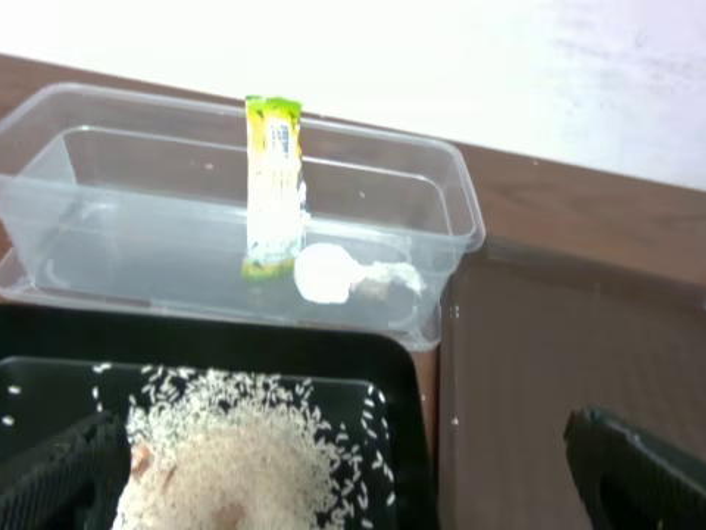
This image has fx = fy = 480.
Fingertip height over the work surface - 193mm
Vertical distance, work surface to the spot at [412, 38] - 114mm
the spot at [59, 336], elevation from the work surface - 23mm
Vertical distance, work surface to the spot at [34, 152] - 79mm
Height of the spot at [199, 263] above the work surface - 54mm
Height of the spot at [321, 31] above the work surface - 104mm
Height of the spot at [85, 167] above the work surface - 39mm
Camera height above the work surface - 282mm
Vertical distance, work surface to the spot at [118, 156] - 49mm
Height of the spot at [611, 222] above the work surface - 0mm
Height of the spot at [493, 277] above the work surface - 0mm
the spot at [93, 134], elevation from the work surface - 68mm
